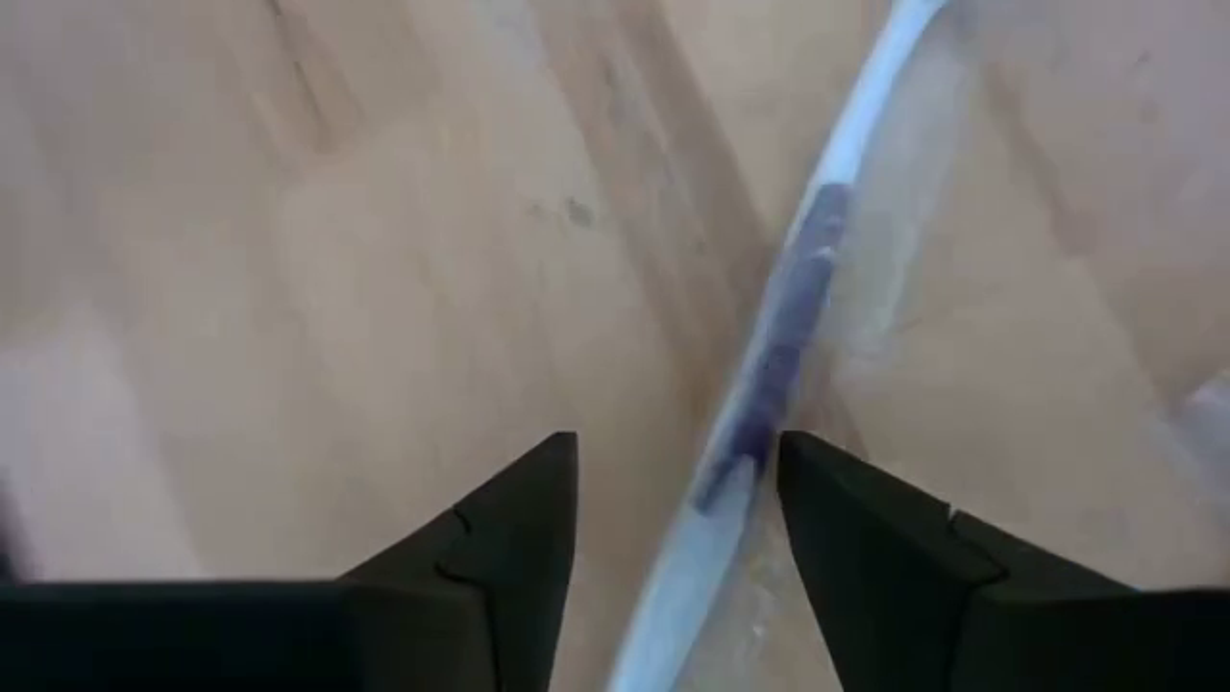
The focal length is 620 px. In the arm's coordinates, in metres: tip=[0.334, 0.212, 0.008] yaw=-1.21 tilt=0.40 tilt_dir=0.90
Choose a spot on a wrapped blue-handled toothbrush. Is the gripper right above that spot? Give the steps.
Wrapped blue-handled toothbrush: at (781, 366)
Going straight down, the gripper lands at: (684, 445)
Gap right in the picture ≈ 0.018 m
Gap up in the picture ≈ 0.016 m
Picture right, in the arm's axes = (cos(yaw), sin(yaw)) = (cos(-1.21), sin(-1.21)) = (0.353, -0.936)
Picture up, in the arm's axes = (-sin(yaw), cos(yaw)) = (0.936, 0.353)
Move = gap right * picture right + gap up * picture up = 0.018 * (0.353, -0.936) + 0.016 * (0.936, 0.353) = (0.021, -0.011) m
Target = tip + move = (0.334, 0.212) + (0.021, -0.011) = (0.355, 0.201) m
Distance to move = sqrt(0.021^2 + (-0.011)^2) = 0.024 m
Lined up (within 0.02 m)? 0.024 >= 0.02, so no
